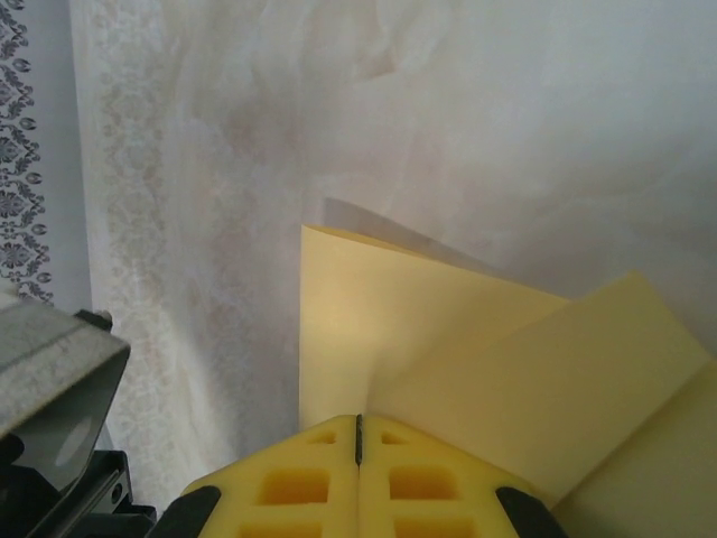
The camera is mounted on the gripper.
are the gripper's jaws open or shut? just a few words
shut, pressed together
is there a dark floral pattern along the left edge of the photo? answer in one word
yes
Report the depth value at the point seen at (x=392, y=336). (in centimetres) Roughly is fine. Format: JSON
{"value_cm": 9}
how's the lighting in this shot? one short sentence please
it's dim and uneven, with soft shadows on the pale surface.
